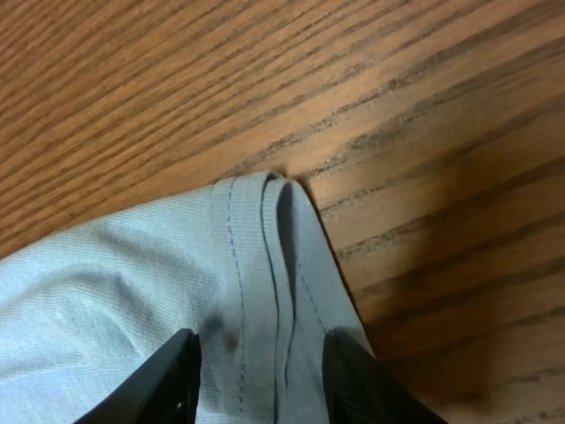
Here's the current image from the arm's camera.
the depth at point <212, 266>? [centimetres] 10.5 cm.
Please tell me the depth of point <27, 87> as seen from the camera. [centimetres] 12.0 cm.
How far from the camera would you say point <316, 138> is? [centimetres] 9.6 cm.
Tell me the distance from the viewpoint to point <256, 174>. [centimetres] 10.0 cm.
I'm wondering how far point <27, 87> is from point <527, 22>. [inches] 5.5 in.
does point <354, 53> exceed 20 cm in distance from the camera No.
